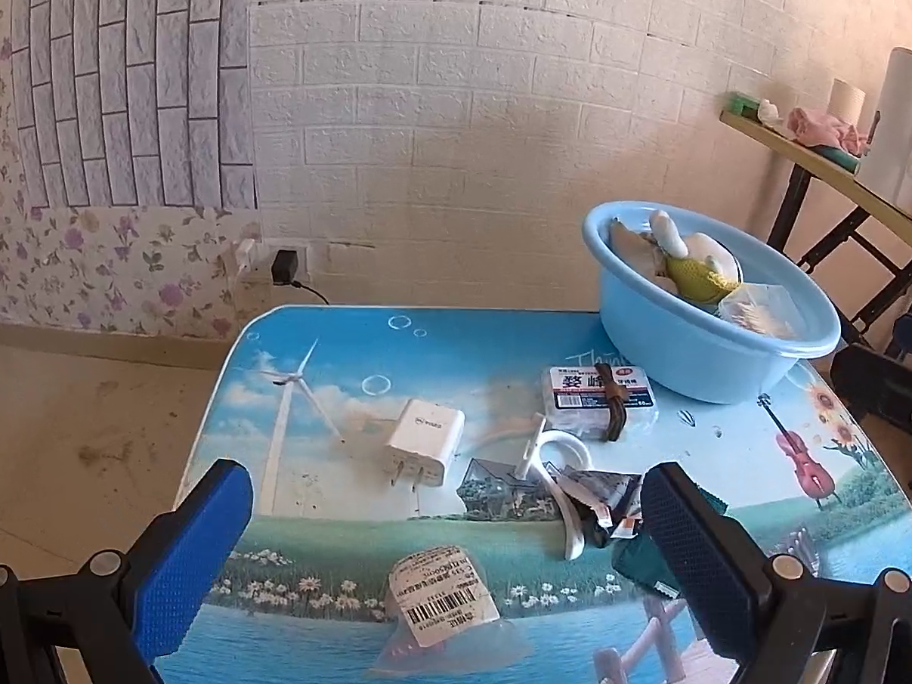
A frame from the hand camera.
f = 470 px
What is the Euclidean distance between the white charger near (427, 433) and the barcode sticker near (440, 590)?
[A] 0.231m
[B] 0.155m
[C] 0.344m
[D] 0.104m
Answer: D
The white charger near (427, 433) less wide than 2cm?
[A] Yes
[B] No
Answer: B
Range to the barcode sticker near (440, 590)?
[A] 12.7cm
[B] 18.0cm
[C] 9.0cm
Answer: B
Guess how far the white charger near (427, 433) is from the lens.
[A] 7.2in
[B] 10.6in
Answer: B
